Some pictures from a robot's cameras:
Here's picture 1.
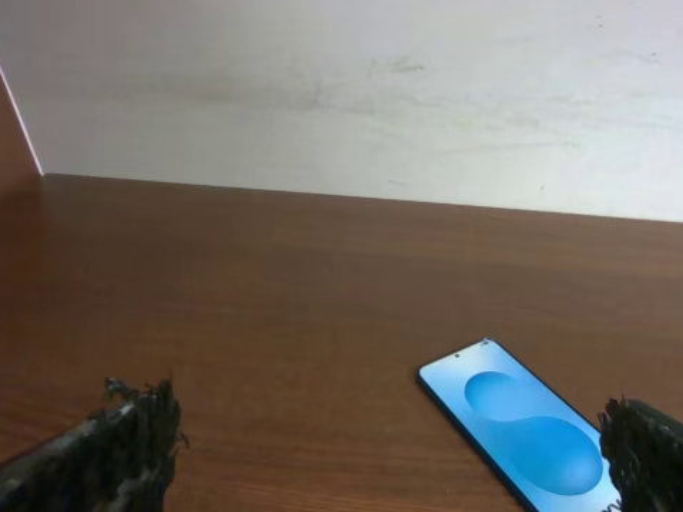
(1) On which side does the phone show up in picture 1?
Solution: right
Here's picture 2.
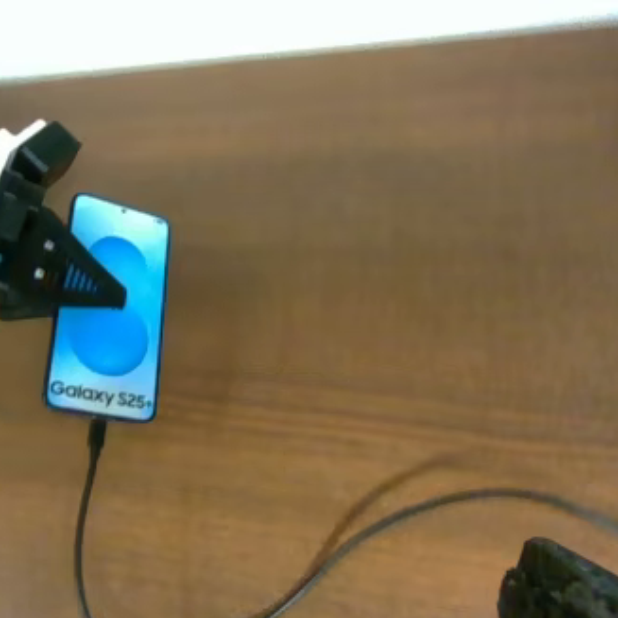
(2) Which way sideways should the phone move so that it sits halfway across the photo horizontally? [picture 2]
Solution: right
